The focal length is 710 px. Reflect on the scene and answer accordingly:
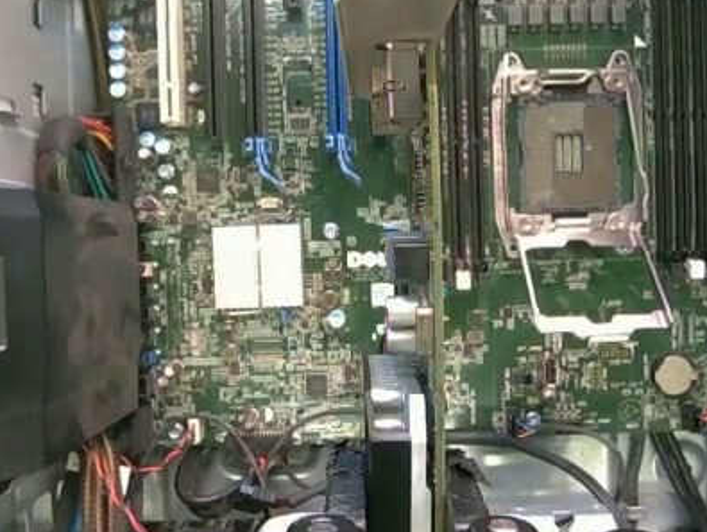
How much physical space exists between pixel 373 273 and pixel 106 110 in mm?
157

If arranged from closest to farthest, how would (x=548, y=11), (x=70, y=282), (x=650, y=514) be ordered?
1. (x=70, y=282)
2. (x=548, y=11)
3. (x=650, y=514)

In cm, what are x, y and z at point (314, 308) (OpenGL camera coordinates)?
(-2.0, -2.2, -35.9)

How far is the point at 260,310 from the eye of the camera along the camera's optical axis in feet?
1.17

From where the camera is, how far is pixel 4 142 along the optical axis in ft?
0.88

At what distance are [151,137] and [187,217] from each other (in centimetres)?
4.3

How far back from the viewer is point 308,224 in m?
0.36

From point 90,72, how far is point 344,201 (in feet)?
0.46

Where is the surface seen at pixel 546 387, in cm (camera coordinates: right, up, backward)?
(9.7, -6.1, -35.1)

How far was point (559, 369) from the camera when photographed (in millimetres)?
357

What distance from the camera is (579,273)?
356mm

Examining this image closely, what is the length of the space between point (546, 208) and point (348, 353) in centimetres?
12.4

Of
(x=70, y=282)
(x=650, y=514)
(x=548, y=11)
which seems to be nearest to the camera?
(x=70, y=282)

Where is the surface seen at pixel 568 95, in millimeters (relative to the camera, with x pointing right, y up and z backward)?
(108, 86, -351)

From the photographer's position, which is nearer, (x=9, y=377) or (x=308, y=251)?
(x=9, y=377)

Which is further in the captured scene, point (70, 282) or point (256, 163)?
point (256, 163)

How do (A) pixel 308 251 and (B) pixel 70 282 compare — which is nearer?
(B) pixel 70 282

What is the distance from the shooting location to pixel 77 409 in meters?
0.27

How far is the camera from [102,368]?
0.968 ft

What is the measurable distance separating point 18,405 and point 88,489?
0.237 feet

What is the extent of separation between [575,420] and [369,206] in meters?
0.15

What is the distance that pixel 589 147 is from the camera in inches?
13.85

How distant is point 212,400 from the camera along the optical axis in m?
0.36
